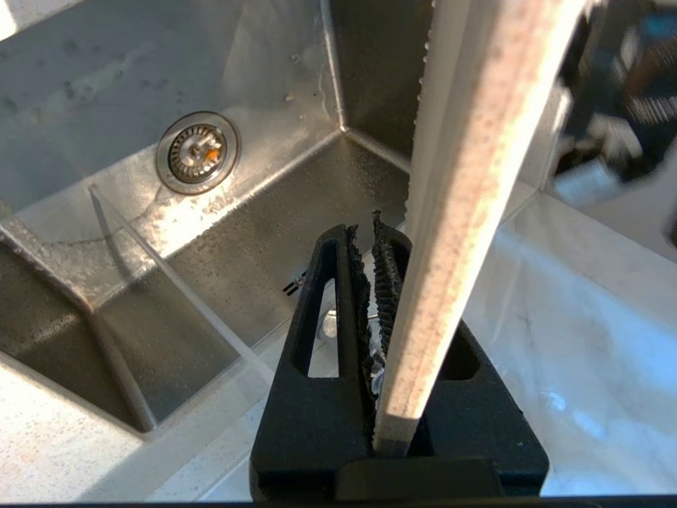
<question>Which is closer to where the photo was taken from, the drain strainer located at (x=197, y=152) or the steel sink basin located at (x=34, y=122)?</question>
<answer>the steel sink basin</answer>
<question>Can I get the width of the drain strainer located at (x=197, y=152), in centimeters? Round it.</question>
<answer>around 12 cm</answer>
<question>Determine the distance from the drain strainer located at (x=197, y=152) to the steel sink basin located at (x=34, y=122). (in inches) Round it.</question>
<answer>around 8 in</answer>
